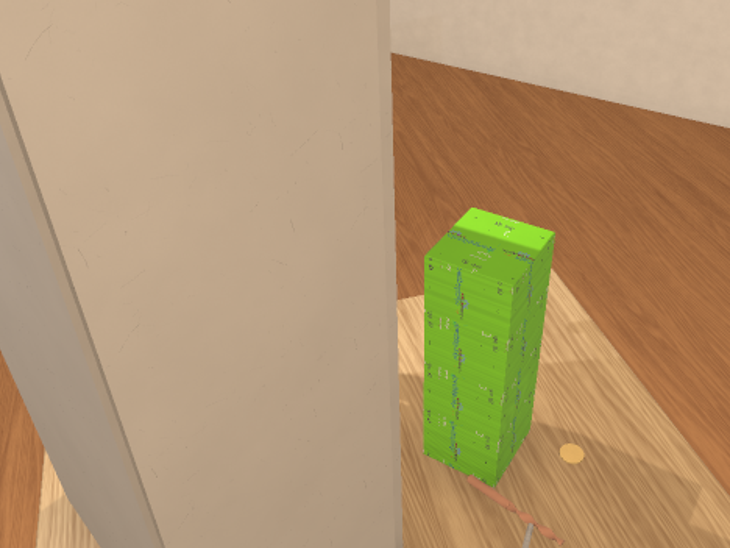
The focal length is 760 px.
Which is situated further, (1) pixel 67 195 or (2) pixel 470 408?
(2) pixel 470 408

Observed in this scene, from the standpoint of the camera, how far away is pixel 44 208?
264 mm

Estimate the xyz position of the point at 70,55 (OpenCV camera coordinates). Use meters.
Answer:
(-0.095, -0.070, 0.243)

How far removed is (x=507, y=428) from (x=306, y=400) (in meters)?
0.257

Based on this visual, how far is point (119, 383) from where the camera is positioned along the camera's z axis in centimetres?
31.8

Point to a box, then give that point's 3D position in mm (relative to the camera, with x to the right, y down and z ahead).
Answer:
(482, 341), at (86, 49, 551)

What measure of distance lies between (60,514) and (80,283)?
0.433 metres

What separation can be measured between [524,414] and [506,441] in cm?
3.8

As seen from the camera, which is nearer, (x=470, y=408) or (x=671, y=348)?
(x=470, y=408)

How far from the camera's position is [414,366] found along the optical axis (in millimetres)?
758

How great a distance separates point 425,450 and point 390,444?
183mm

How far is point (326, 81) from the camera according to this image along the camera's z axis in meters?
0.320

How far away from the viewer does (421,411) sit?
0.711 metres

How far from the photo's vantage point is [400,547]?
588 millimetres

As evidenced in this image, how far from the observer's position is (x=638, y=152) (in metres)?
2.664

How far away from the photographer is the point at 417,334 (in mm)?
794

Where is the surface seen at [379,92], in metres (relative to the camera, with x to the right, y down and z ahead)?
(0.007, -0.085, 0.354)
